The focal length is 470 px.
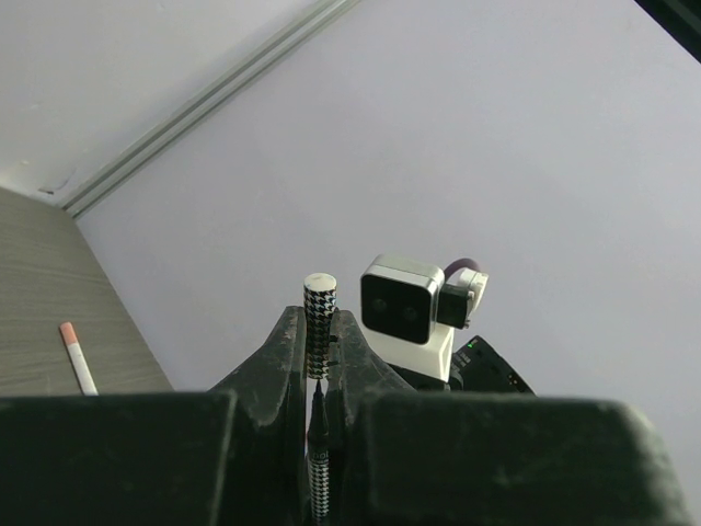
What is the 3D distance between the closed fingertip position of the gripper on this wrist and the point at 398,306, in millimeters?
122

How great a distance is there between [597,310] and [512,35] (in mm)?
441

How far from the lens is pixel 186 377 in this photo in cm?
71.6

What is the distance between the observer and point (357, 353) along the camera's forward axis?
105mm

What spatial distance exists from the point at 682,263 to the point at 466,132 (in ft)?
1.16

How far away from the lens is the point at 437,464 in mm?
31

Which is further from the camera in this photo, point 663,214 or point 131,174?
point 131,174

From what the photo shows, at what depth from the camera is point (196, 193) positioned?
774 millimetres

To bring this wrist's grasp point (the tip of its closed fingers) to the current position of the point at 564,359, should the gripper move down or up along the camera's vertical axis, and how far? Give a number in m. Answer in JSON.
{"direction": "down", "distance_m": 0.117}

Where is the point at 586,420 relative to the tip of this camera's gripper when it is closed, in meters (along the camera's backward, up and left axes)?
(0.115, 0.008, -0.028)

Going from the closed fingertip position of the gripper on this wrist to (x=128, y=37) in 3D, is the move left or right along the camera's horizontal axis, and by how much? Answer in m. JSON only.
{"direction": "left", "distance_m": 0.279}

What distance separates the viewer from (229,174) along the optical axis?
0.77 metres

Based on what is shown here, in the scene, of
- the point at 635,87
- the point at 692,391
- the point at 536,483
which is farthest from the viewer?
the point at 635,87

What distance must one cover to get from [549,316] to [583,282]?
0.07m

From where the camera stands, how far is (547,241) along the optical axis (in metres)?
0.70

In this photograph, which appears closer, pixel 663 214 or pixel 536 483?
pixel 536 483

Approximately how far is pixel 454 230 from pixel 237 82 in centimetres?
42.9

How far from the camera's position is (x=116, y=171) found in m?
0.77

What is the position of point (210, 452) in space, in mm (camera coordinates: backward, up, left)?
(-31, -13, 10)

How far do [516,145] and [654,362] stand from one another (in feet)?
1.18

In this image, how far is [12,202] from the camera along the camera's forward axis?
625 millimetres

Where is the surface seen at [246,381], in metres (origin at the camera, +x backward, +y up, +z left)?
(-0.087, -0.022, 0.019)

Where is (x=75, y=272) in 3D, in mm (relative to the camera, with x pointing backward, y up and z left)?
(-657, -13, 398)

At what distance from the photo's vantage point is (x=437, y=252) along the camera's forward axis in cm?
71.7

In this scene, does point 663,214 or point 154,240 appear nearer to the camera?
point 663,214

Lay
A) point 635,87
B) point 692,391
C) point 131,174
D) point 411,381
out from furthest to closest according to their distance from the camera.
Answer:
1. point 131,174
2. point 635,87
3. point 692,391
4. point 411,381
